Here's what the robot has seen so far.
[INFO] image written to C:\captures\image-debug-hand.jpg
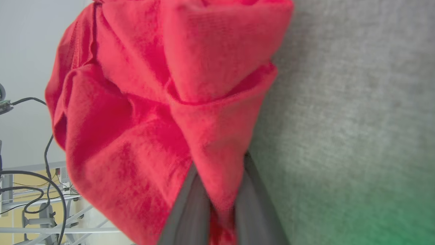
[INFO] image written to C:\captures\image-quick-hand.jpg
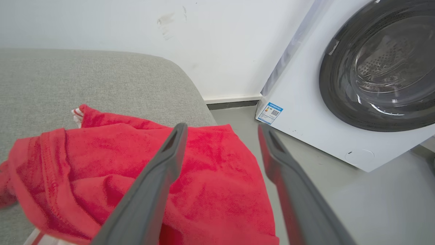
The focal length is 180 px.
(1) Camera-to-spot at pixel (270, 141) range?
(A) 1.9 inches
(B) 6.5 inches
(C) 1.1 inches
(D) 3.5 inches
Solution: (D) 3.5 inches
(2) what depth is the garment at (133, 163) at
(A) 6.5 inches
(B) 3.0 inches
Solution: (A) 6.5 inches
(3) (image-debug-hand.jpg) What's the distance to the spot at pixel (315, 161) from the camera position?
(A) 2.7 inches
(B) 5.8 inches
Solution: (A) 2.7 inches
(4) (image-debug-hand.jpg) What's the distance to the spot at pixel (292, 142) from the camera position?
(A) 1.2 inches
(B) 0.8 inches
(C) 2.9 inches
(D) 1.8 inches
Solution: (C) 2.9 inches
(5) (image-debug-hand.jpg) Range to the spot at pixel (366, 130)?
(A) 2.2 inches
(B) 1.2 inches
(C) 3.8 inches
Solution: (A) 2.2 inches
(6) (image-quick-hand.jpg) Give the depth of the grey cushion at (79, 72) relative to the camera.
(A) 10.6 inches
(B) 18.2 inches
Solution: (A) 10.6 inches
